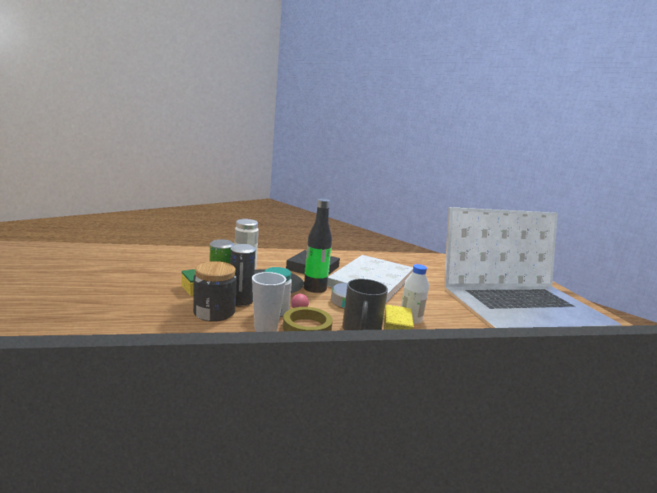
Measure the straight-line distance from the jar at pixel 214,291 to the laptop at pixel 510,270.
roughly 83.2 cm
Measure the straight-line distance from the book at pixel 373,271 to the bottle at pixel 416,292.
roughly 25.9 cm
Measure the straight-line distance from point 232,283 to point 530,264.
roughly 86.2 cm
